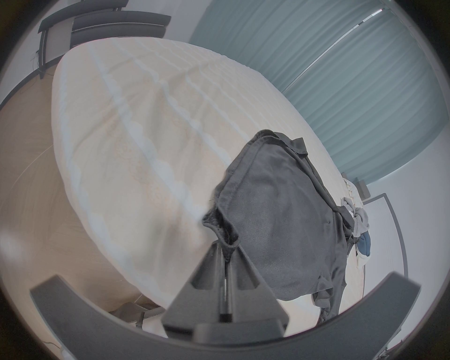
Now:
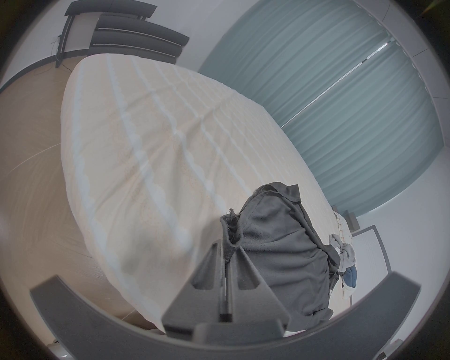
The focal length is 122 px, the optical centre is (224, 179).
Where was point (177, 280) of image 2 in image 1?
[153, 221]
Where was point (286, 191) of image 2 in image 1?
[289, 144]
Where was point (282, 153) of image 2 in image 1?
[282, 112]
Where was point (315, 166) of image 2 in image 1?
[320, 132]
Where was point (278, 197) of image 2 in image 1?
[281, 146]
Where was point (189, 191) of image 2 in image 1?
[171, 127]
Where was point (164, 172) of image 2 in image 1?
[144, 111]
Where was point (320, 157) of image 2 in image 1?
[324, 122]
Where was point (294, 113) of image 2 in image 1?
[293, 77]
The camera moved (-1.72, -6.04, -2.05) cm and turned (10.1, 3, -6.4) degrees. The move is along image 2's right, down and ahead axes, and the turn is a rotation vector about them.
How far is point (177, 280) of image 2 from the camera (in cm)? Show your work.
Match in image 1: (153, 221)
Lens distortion: too large to triangulate
Estimated depth ≈ 9.5 cm
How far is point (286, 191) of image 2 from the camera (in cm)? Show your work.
Match in image 1: (289, 144)
Lens distortion: too large to triangulate
Estimated depth ≈ 32.6 cm
